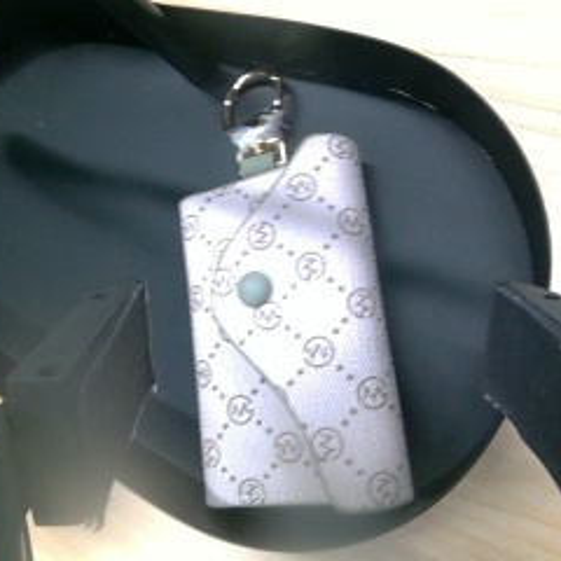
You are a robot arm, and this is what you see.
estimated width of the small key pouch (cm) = 5.9
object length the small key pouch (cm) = 9.8
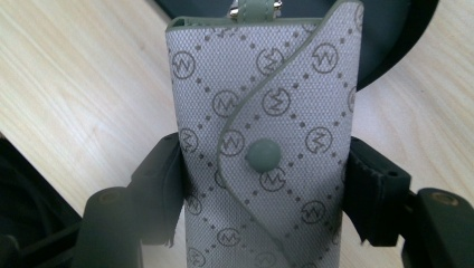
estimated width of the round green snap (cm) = 1.0
